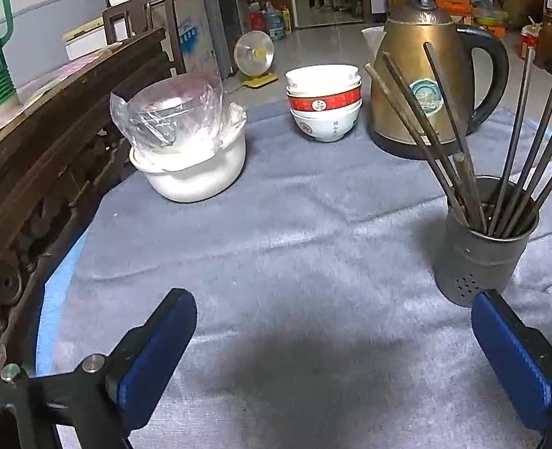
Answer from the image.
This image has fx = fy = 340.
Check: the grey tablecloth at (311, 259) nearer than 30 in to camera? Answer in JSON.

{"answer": true}

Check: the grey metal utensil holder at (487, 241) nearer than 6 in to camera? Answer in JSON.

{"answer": false}

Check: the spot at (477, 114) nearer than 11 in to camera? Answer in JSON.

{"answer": false}

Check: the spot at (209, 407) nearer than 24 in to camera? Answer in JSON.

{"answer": true}

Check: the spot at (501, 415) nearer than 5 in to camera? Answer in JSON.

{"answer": false}

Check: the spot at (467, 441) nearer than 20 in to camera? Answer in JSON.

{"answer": true}

